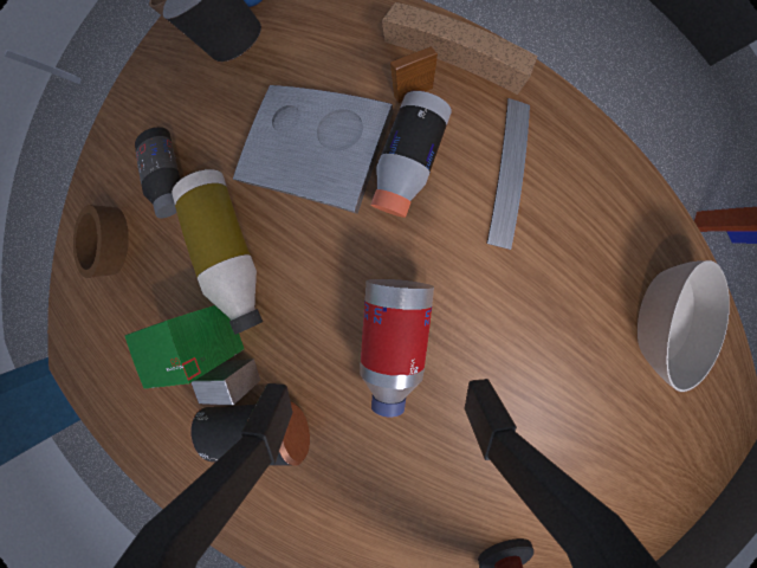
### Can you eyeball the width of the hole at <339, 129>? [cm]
4 cm

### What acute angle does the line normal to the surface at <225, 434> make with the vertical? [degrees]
33 degrees

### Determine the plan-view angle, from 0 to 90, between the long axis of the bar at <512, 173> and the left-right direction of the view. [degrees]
78 degrees

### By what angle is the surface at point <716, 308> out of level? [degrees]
81 degrees

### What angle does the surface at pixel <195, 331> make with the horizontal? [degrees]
90 degrees

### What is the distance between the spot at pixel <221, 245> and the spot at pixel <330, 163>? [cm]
12 cm

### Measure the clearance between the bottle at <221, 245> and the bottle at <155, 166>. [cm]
1 cm

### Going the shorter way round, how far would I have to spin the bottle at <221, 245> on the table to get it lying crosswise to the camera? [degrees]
67 degrees

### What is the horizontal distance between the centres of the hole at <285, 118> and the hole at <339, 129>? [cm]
6 cm

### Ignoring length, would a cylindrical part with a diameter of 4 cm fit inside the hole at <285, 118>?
Nope

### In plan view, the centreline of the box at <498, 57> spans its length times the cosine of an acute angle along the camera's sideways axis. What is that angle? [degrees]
25 degrees

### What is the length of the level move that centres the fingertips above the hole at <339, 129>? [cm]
17 cm

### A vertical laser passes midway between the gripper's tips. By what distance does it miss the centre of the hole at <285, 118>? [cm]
21 cm

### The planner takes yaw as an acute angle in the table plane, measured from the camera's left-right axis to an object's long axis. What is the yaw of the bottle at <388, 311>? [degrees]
85 degrees

